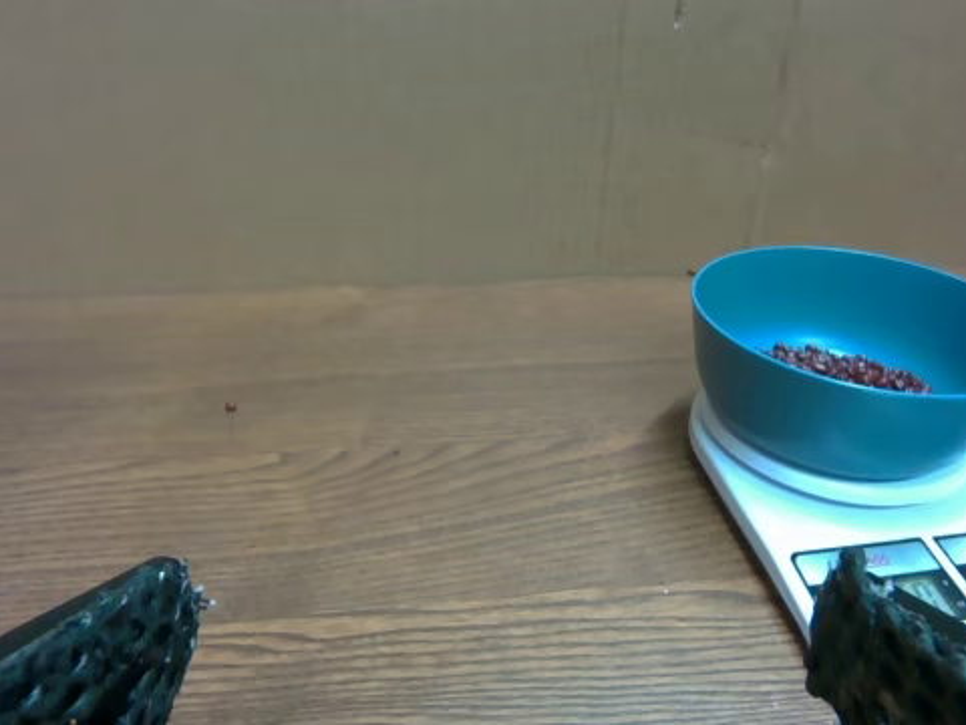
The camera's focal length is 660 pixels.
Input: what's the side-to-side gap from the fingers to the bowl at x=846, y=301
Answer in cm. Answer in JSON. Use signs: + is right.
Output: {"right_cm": 20.5}
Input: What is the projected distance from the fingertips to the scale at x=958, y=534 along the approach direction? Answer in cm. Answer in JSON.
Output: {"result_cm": 17.0}
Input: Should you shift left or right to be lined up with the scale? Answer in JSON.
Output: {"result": "right"}
